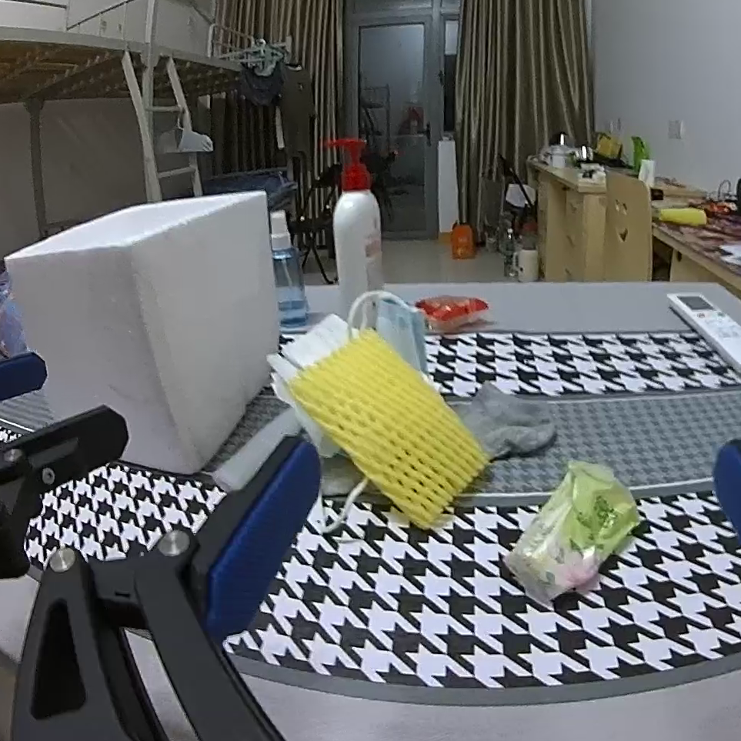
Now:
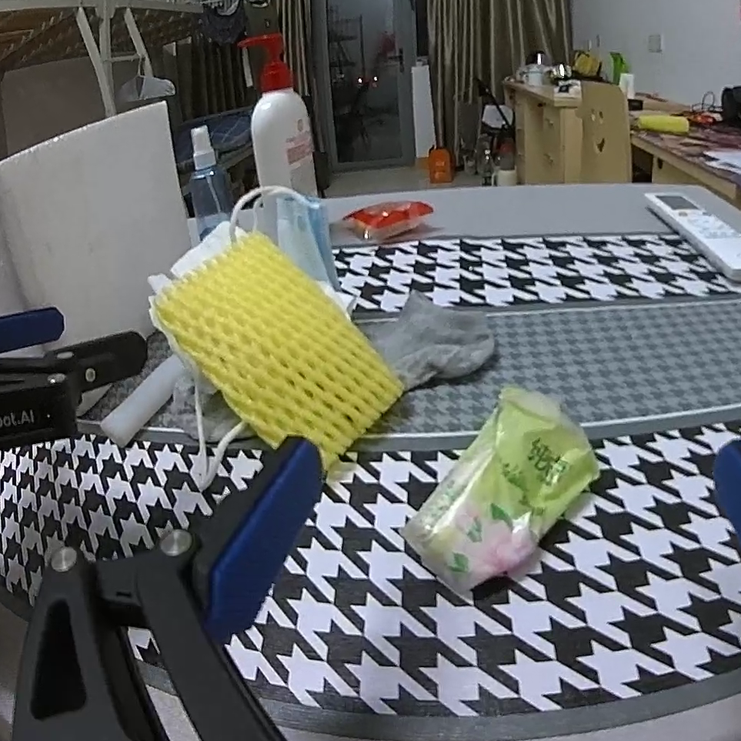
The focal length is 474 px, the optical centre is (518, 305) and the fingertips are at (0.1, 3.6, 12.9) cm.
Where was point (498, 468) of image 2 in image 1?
[574, 515]
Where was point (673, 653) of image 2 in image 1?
[694, 641]
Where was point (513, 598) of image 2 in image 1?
[581, 606]
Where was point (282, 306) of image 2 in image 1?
[397, 392]
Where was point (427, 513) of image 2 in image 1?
[526, 545]
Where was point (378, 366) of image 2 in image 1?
[471, 442]
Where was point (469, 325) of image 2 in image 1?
[535, 411]
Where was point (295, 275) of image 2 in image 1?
[405, 368]
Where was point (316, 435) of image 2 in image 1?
[426, 491]
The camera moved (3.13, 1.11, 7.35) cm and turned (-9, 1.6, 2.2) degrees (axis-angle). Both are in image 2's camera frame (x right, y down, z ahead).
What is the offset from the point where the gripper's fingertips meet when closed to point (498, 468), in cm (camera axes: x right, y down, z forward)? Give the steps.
In image 1: (574, 515)
Lens distortion: too large to triangulate
Depth ≈ 15.2 cm
Right of the camera ≈ -0.7 cm
Down from the camera ≈ 5.5 cm
Offset = (right, down, depth) - fingertips = (-0.7, 5.5, 15.2) - (0.1, 3.6, 12.9) = (-0.8, 1.9, 2.3) cm
Between the fingers? no
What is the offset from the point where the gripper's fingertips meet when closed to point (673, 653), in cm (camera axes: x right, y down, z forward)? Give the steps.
In image 1: (694, 641)
Lens distortion: too large to triangulate
Depth ≈ 11.5 cm
Right of the camera ≈ 5.0 cm
Down from the camera ≈ 11.1 cm
Offset = (right, down, depth) - fingertips = (5.0, 11.1, 11.5) - (0.1, 3.6, 12.9) = (4.9, 7.5, -1.4) cm
Between the fingers? no
